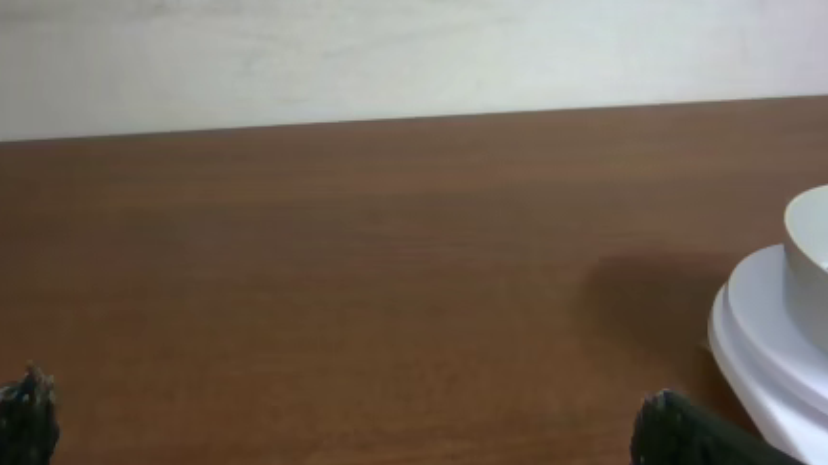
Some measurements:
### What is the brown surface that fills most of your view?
A wooden tabletop

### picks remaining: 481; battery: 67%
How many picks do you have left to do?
I have 481 picks left to do.

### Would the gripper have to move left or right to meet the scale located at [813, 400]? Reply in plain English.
Relative to my fingers, the scale located at [813, 400] is on my right.

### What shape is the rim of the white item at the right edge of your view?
The rim is curved and looks round.

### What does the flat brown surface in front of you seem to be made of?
Wood, or a wood-look laminate

